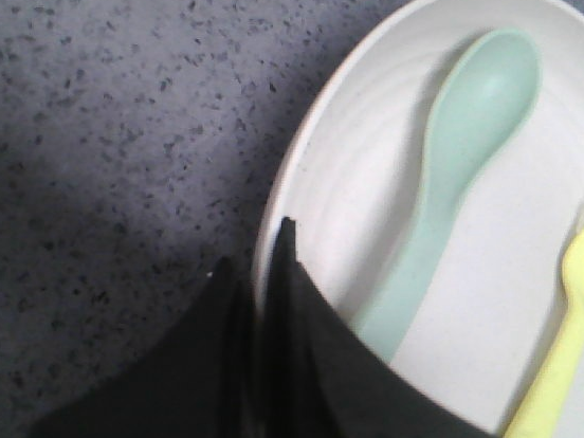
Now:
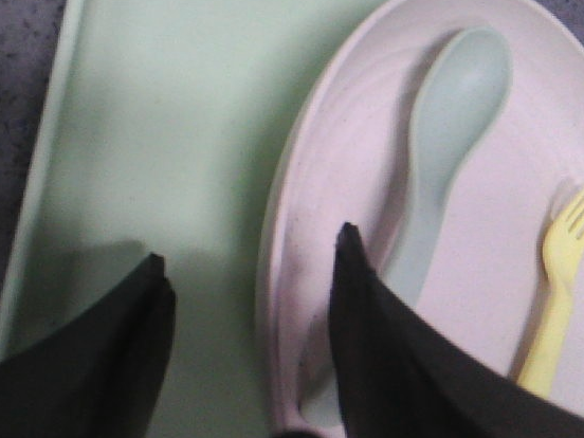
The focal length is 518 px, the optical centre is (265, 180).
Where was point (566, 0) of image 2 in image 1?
out of view
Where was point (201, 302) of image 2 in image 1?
out of view
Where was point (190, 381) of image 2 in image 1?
out of view
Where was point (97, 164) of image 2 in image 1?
out of view
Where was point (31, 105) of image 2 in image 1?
out of view
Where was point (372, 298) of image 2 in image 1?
on the gripper
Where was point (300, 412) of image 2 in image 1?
out of view
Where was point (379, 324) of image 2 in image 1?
on the gripper
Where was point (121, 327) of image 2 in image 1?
on the gripper
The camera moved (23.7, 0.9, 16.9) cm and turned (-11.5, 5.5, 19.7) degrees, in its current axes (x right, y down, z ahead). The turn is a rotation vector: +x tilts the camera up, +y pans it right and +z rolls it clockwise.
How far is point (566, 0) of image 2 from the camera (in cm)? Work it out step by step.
In image 1: out of view, so can't triangulate
Depth by eye ≈ 29.1 cm
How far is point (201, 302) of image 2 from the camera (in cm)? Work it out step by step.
In image 1: out of view, so can't triangulate
Depth by eye ≈ 13.7 cm
